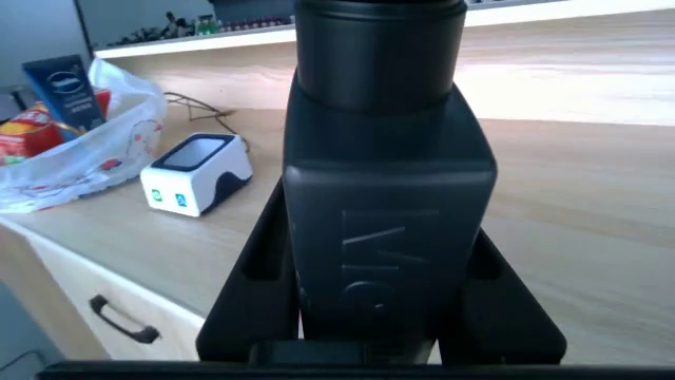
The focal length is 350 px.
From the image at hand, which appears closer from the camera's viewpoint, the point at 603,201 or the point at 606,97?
the point at 603,201

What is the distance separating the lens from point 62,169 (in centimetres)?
49.3

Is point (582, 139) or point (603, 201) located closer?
point (603, 201)

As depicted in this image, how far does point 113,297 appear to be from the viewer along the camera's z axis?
0.385m

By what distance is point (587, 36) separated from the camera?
44.3cm

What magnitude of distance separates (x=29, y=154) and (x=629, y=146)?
845 millimetres

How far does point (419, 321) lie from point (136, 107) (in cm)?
60.9

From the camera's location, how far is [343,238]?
0.212 ft

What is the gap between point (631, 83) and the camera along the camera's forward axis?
17.71 inches

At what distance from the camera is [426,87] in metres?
0.062

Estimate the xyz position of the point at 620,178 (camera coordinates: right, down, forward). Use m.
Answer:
(0.310, -0.014, 0.370)

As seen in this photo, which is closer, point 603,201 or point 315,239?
point 315,239

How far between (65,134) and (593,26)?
29.32 inches

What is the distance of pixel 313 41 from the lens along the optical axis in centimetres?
6.0

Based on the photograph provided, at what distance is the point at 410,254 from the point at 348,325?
0.027 metres

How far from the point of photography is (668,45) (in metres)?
0.413

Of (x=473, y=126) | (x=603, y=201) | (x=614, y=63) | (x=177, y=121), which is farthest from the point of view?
(x=177, y=121)

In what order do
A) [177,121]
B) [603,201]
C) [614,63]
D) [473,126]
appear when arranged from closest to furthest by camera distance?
[473,126] < [603,201] < [614,63] < [177,121]

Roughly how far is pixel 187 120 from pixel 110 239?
48.5 cm

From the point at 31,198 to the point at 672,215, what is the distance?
76.7 cm

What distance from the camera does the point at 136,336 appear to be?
1.248 ft

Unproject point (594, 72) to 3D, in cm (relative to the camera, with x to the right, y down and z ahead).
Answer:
(35.1, -16.2, 46.2)

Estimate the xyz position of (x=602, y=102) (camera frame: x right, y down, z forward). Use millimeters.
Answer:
(375, -125, 477)
